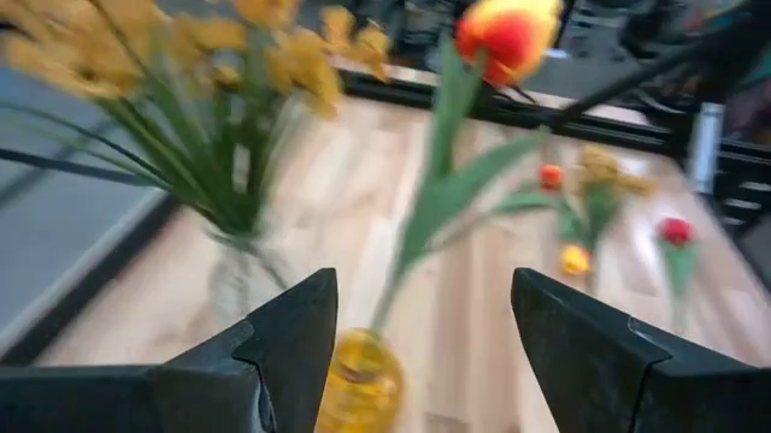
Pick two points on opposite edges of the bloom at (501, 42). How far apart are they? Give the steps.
Actual size ~ 3.9 cm
Endpoints: (457, 42), (551, 42)
Apparent size = 551 - 457 = 94 px
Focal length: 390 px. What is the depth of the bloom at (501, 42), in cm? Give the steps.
Distance from the camera = focal length * actual size / apparent size = 390 * 3.9 / 94 = 16.2 cm
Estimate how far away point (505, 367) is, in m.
0.369
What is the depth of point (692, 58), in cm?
61.7
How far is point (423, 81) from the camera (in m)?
0.839
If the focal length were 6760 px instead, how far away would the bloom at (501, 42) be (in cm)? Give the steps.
Distance from the camera = focal length * actual size / apparent size = 6760 * 3.9 / 94 = 280.5 cm
